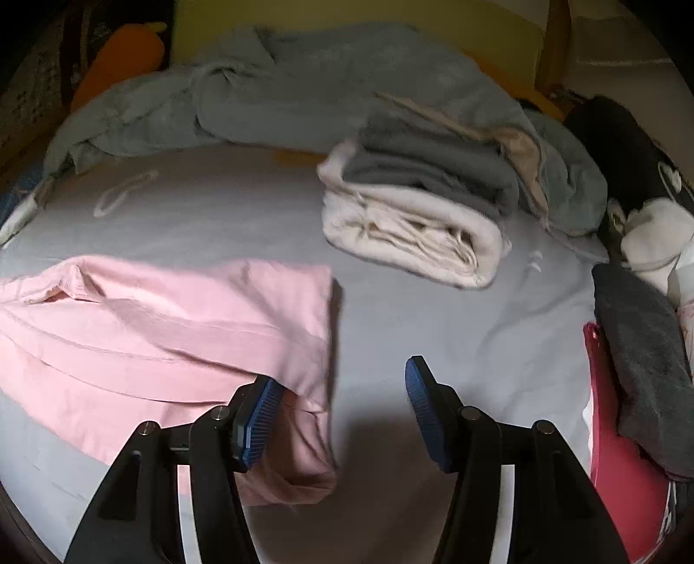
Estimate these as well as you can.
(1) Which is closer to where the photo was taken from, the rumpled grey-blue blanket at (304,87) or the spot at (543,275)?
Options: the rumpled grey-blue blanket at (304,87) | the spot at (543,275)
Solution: the spot at (543,275)
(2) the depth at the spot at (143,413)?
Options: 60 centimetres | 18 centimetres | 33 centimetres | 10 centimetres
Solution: 10 centimetres
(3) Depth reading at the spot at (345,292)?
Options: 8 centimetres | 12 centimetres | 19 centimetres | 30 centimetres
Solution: 19 centimetres
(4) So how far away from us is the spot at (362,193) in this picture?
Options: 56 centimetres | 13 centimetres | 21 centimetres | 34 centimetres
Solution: 21 centimetres
